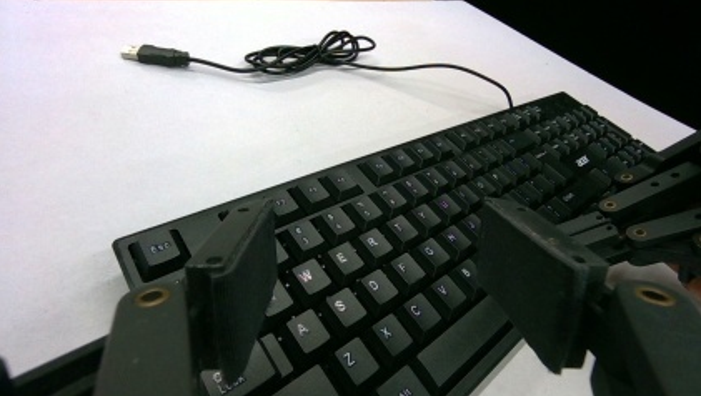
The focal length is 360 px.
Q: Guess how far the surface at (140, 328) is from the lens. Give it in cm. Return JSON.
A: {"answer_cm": 5.9}
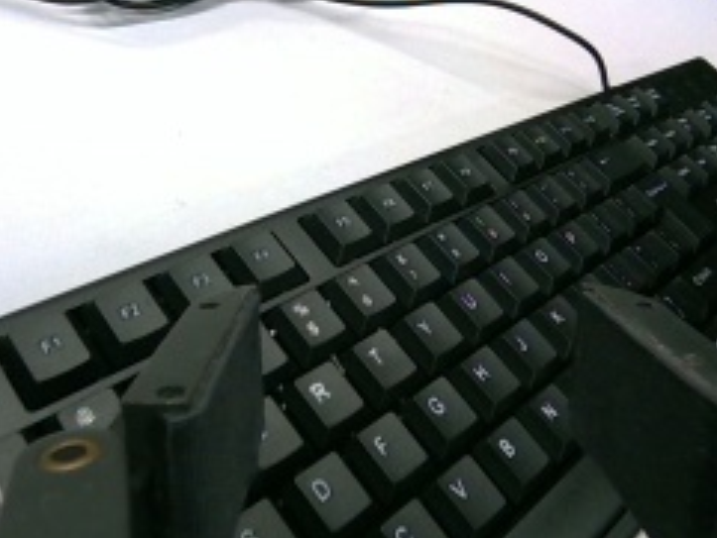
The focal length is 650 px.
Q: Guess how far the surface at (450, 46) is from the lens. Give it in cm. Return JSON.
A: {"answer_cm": 32.5}
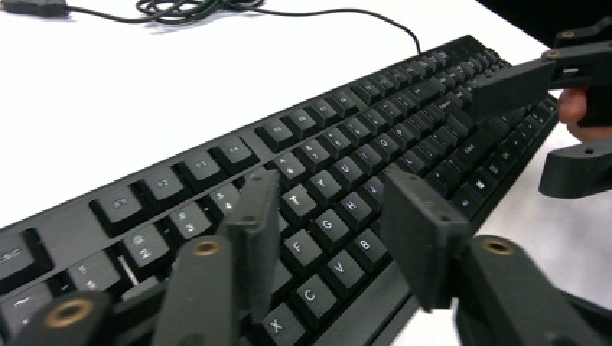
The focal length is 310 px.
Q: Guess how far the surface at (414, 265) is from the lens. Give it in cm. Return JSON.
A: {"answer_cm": 8.1}
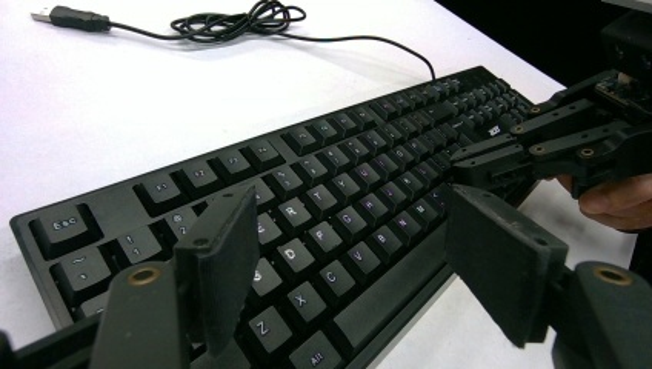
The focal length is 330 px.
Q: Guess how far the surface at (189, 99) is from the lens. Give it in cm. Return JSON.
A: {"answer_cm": 22.8}
